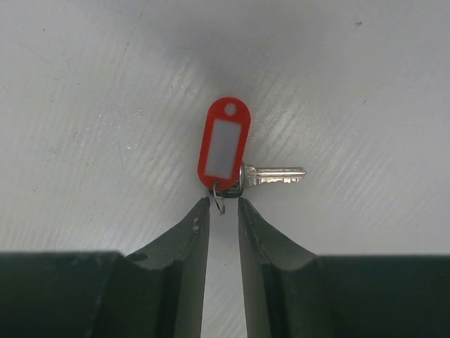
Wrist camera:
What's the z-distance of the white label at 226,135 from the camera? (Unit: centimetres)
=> 14.0 cm
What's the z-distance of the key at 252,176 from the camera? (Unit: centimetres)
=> 14.8 cm
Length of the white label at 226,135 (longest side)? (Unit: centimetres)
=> 2.9 cm
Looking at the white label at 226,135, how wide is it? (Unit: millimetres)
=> 14 mm
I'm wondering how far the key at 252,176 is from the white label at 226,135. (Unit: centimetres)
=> 2.7 cm
